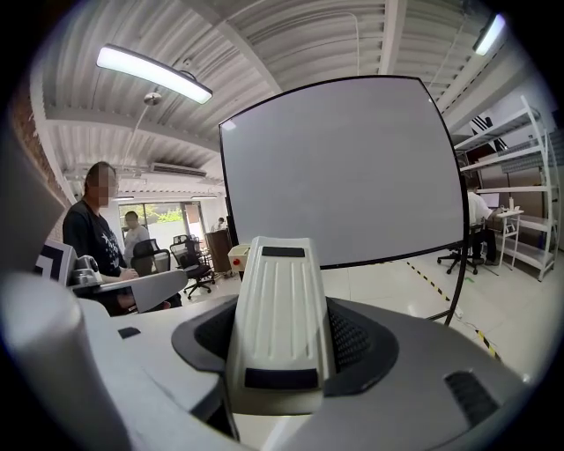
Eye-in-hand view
What's the depth of the point at (352, 218) in this frame?
A. 19.6in B. 41.8in
A. 19.6in

Estimate how far from the lens the eraser at (280, 326) is.
A. 2.6in B. 5.1in
A. 2.6in

Of the point at (241, 126) and the point at (217, 278), which one is farther from the camera?
A. the point at (241, 126) B. the point at (217, 278)
B. the point at (217, 278)

